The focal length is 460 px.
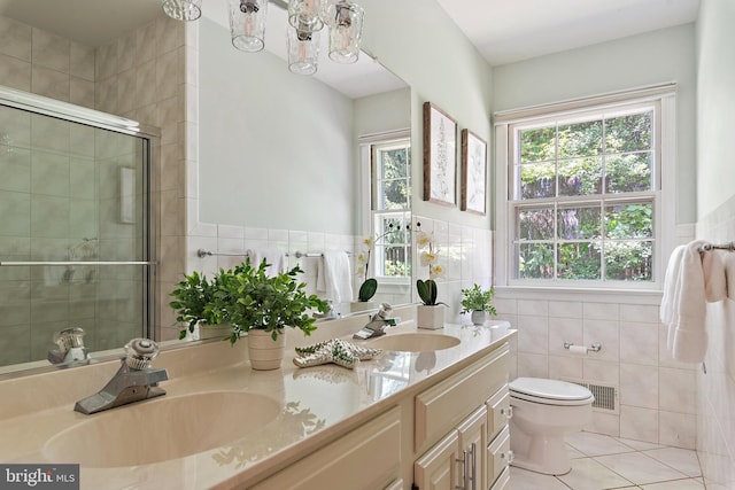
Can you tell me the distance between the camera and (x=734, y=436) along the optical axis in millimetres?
1403

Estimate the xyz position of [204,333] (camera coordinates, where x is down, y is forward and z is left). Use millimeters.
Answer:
(247, 1283, 454)

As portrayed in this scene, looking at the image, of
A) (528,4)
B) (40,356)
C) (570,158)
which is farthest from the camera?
(570,158)

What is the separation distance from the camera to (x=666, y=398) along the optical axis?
289 cm

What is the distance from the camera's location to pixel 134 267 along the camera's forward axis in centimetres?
113

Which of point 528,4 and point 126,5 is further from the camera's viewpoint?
point 528,4

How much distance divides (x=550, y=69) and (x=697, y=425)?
2498 millimetres

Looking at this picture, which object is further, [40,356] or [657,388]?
[657,388]

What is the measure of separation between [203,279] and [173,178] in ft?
0.93

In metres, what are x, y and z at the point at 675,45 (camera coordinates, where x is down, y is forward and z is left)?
(-1.27, 2.92, -1.96)

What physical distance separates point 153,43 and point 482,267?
260 centimetres

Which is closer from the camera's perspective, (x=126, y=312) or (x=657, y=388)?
(x=126, y=312)

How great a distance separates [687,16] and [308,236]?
2795mm

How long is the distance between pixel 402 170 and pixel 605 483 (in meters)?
1.96

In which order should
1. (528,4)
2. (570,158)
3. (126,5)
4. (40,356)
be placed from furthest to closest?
1. (570,158)
2. (528,4)
3. (126,5)
4. (40,356)

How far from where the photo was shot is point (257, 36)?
1.43 metres

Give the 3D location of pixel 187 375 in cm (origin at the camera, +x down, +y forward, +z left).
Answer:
(34, 120, 47)

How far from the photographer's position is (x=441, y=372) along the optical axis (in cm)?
131

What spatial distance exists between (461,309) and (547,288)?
2.53ft

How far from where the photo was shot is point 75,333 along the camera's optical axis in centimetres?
102

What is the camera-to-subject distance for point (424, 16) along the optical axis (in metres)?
2.60

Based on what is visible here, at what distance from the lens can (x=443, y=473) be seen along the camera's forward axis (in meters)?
1.35

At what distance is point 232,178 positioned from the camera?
138cm
